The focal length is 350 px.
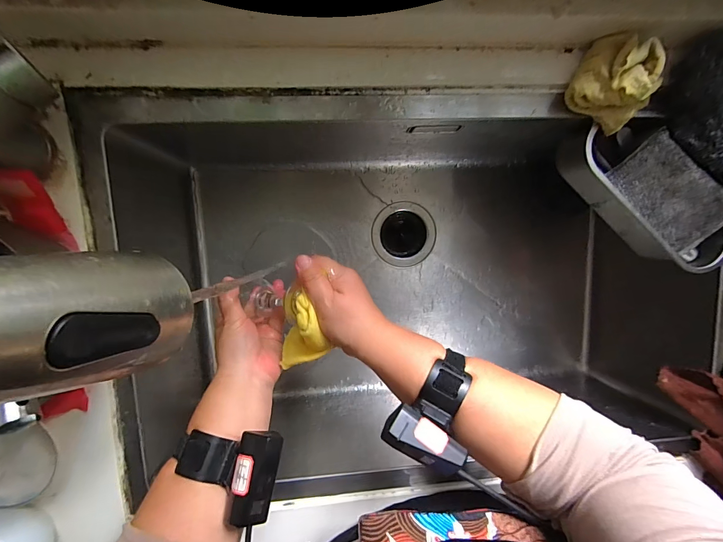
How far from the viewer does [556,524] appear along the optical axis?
29.2 cm

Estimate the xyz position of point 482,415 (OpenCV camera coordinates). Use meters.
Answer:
(0.104, 0.125, 0.296)

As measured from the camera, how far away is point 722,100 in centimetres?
35.6

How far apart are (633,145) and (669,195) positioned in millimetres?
71

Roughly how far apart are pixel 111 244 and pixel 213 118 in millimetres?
164

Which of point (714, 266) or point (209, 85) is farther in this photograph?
point (714, 266)

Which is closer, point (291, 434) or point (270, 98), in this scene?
point (270, 98)

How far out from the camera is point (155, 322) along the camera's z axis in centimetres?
13.0

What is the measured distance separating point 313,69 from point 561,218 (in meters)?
0.500

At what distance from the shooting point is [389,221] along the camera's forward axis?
24.92 inches

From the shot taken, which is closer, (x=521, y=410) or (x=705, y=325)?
(x=521, y=410)

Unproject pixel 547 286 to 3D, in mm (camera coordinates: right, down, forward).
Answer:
(361, 30, 671)

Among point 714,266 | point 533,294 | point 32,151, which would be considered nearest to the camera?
point 32,151

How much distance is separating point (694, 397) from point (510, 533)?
1.094 feet

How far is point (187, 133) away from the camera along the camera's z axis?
517 millimetres

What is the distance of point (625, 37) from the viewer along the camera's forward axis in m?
0.343

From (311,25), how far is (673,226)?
1.484 feet

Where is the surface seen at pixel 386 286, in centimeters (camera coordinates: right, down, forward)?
(4.4, 2.7, 59.6)

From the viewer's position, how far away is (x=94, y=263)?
12.1cm

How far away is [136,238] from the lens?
0.414 metres

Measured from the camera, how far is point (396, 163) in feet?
1.879

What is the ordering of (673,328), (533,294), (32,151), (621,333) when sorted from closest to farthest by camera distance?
(32,151)
(673,328)
(621,333)
(533,294)

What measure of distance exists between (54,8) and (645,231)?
61.6 cm
